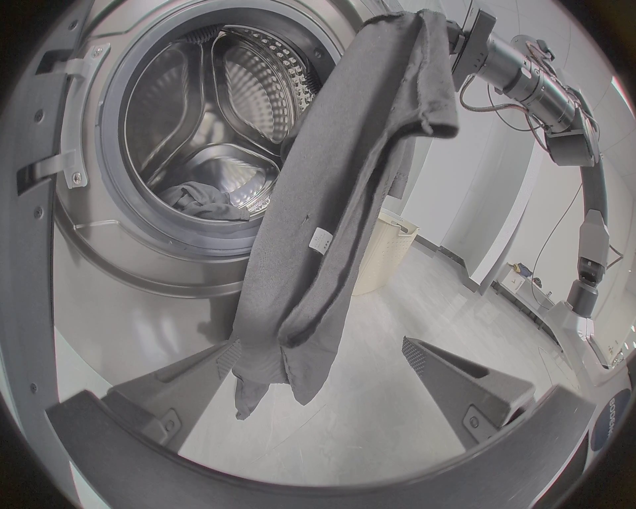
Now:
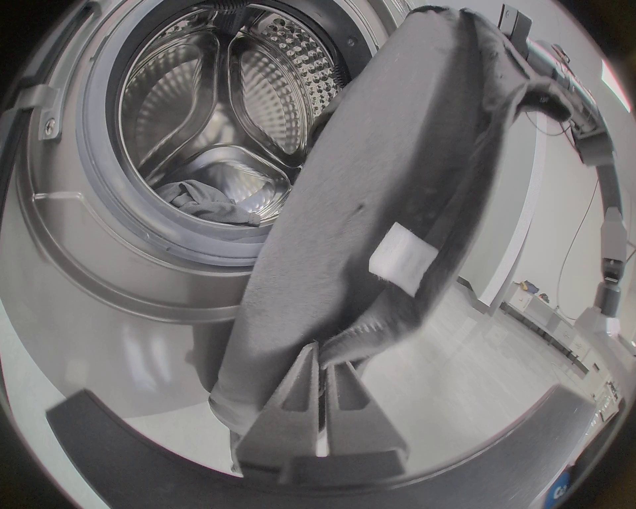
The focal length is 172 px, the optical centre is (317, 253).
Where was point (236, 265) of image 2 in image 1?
[234, 254]
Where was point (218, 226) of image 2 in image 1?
[217, 223]
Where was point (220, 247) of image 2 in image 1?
[221, 243]
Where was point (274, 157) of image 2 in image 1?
[262, 149]
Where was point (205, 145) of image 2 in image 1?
[199, 145]
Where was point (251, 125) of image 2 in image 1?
[239, 121]
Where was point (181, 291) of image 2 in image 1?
[198, 275]
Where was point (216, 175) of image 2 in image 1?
[212, 169]
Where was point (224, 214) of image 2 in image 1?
[221, 213]
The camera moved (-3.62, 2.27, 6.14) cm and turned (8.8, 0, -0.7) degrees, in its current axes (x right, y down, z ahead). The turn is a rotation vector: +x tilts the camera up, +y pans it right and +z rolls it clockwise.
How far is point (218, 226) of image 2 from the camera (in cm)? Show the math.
Match in image 1: (217, 223)
Lens distortion: too large to triangulate
Depth by eye: about 19.4 cm
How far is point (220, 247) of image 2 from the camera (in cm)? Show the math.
Match in image 1: (221, 243)
Lens distortion: too large to triangulate
Depth by eye: about 14.7 cm
